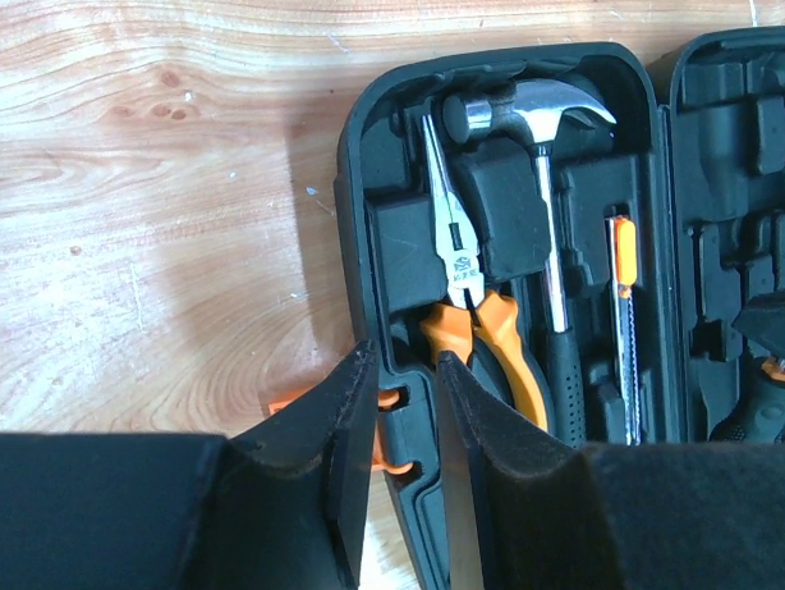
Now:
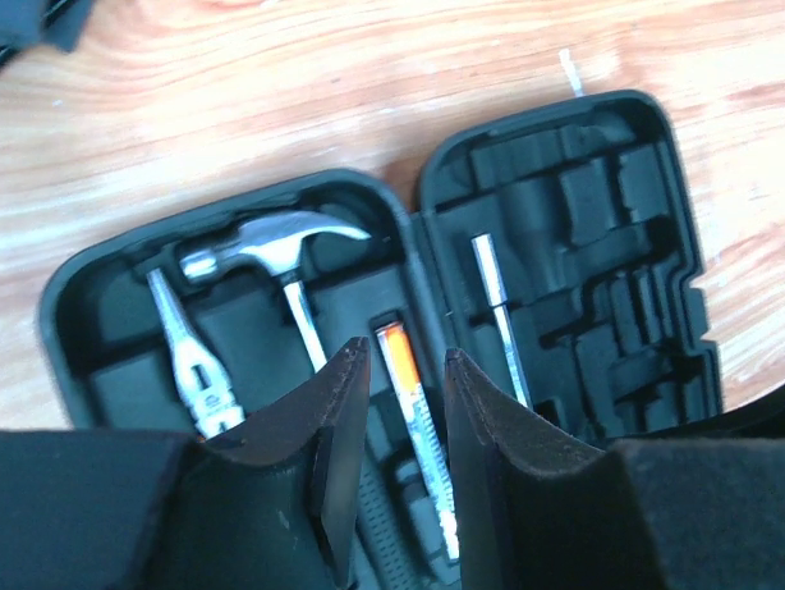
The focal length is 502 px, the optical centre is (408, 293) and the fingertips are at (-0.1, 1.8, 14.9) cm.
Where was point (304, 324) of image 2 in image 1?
[548, 201]
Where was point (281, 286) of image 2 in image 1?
[535, 156]
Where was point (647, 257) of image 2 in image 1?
out of view
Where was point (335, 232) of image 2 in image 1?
[592, 110]
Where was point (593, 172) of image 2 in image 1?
[781, 105]
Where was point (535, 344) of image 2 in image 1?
[716, 262]
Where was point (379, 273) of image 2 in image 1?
[619, 161]
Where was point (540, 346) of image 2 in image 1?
[719, 264]
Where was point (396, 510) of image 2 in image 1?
[587, 408]
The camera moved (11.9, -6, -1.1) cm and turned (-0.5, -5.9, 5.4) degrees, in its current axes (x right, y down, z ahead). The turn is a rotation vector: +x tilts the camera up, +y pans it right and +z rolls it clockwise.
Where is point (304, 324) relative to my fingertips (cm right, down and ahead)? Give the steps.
Same point in image 1: (548, 201)
Lens distortion: small
Corrected for the turn = (548, 201) rotated by (0.5, 5.9, -5.4) degrees = (596, 178)
Shift in x = 596 - 304 = 292 px
Pixels from centre = 596 - 408 = 188 px
Depth = (focal length × move right - pixels from centre × move ahead) / shift = (502 × 11.9 - 188 × (-1.1)) / 292 = (5973.8 - (-206.8)) / 292 = 6180.6 / 292 = 21.2 cm
Right of the camera = (x - centre x) × depth / focal length = (304 - 408) × 21.2 / 502 = -4.4 cm
Down from the camera = (y - centre y) × depth / focal length = (324 - 293) × 21.2 / 502 = 1.3 cm
From the fingertips = (right, down, depth) - fingertips = (-4.4, 1.3, 21.2) - (-0.1, 1.8, 14.9) = (-4.3, -0.5, 6.3) cm
Between the fingers? no
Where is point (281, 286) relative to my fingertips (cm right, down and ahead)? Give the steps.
Same point in image 1: (535, 156)
Lens distortion: small
Corrected for the turn = (535, 156) rotated by (0.5, 5.9, -5.4) degrees = (578, 133)
Shift in x = 578 - 281 = 297 px
Pixels from centre = 578 - 408 = 170 px
Depth = (focal length × move right - pixels from centre × move ahead) / shift = (502 × 11.9 - 170 × (-1.1)) / 297 = (5973.8 - (-187)) / 297 = 6160.8 / 297 = 20.7 cm
Right of the camera = (x - centre x) × depth / focal length = (281 - 408) × 20.7 / 502 = -5.2 cm
Down from the camera = (y - centre y) × depth / focal length = (286 - 293) × 20.7 / 502 = -0.3 cm
From the fingertips = (right, down, depth) - fingertips = (-5.2, -0.3, 20.7) - (-0.1, 1.8, 14.9) = (-5.1, -2.1, 5.8) cm
Between the fingers? no
